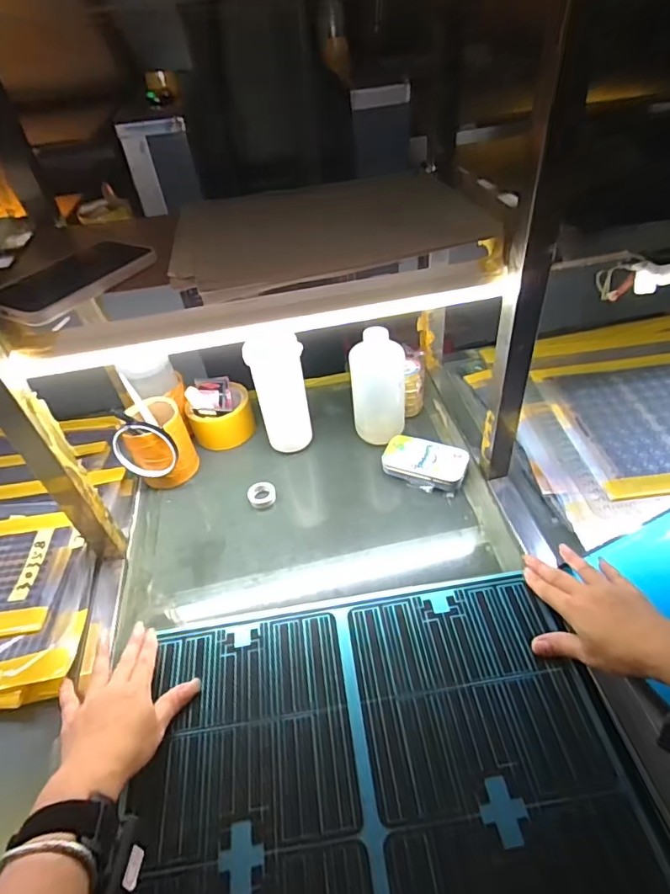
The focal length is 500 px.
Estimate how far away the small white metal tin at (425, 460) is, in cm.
68.5
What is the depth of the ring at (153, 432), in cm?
65.6
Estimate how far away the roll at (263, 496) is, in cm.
67.5
